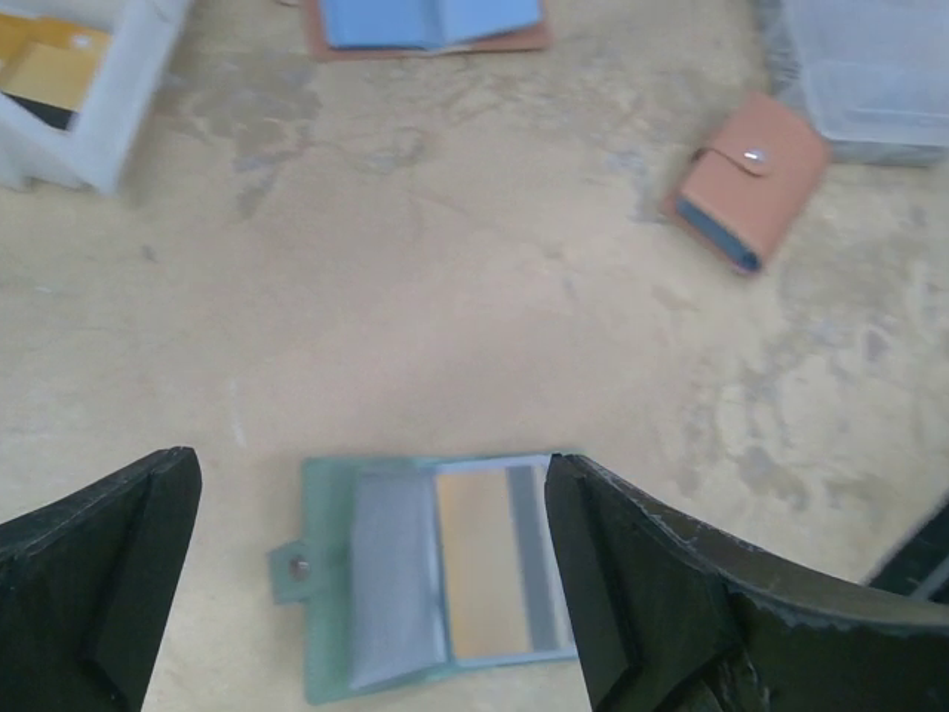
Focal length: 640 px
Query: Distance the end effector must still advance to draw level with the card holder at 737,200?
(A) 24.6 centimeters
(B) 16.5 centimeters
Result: A
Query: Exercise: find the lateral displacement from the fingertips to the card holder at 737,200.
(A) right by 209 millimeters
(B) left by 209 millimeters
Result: A
